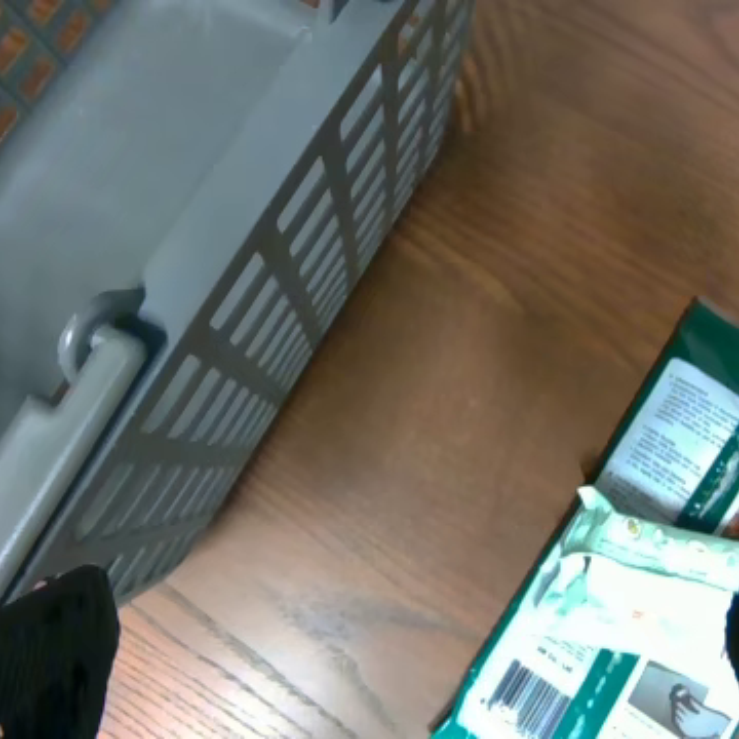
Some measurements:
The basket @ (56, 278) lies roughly 38.5 cm from the fingertips.
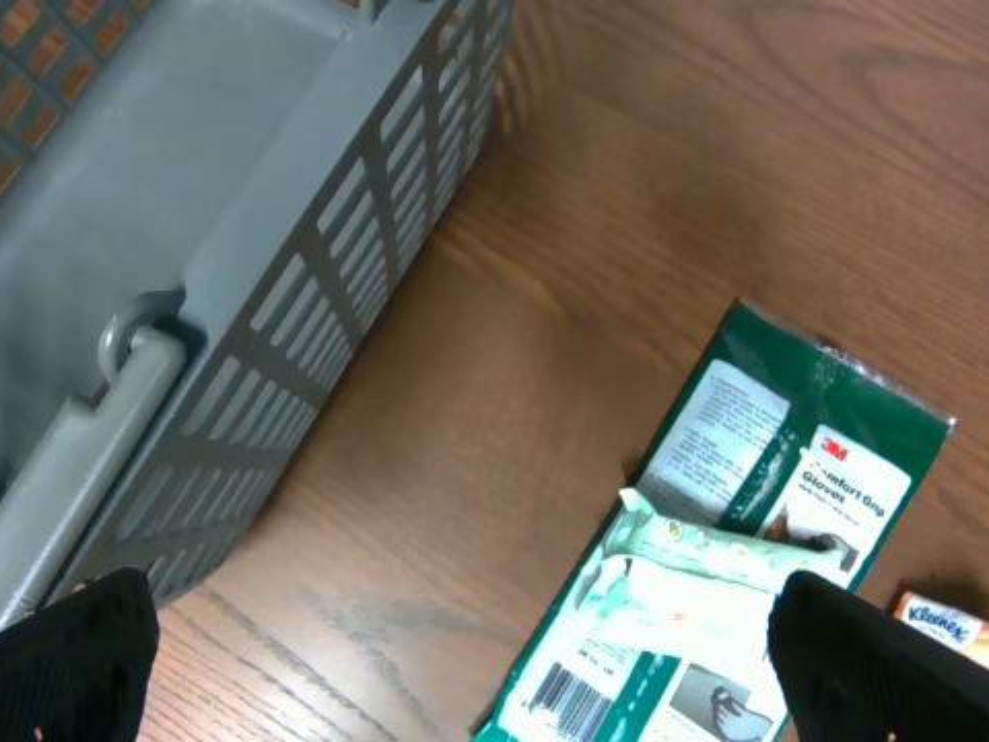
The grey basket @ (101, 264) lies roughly 38.7 cm from the fingertips.
